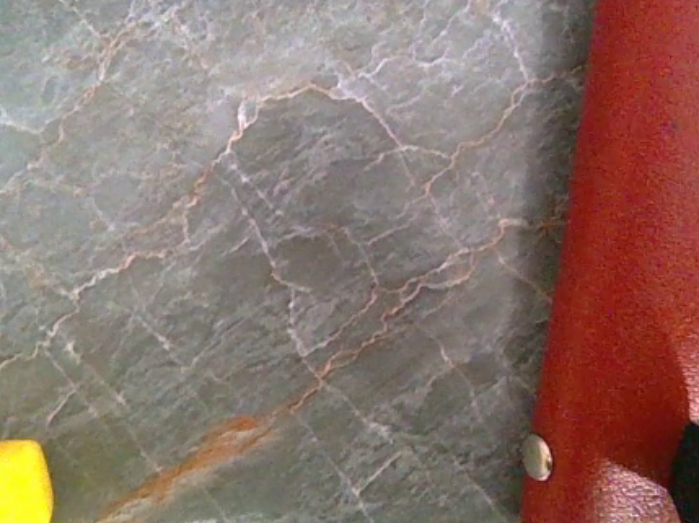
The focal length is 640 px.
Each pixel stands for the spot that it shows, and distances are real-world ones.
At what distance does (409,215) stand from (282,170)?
0.021m

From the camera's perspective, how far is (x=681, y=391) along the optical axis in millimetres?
90

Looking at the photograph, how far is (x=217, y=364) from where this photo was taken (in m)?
0.101

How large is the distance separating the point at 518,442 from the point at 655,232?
4.2cm

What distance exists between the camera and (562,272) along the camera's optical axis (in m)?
0.096

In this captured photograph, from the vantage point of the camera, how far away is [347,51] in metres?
0.096

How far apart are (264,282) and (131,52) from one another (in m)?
0.040

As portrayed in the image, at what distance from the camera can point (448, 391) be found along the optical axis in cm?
10.5

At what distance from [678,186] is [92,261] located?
0.085 m

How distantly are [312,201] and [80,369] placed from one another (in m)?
0.044

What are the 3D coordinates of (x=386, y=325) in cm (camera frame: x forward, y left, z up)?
(10.2, -0.6, -1.0)

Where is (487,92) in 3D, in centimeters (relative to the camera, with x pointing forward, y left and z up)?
(9.9, -2.2, 2.7)

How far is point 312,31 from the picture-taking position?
0.096 m

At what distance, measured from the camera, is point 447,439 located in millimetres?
106

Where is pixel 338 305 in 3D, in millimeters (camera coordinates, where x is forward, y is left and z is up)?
(101, 2, -7)

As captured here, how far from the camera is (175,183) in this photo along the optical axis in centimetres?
9.7

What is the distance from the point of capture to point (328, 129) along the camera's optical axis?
0.098 metres

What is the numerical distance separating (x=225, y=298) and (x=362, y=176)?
1.12 inches
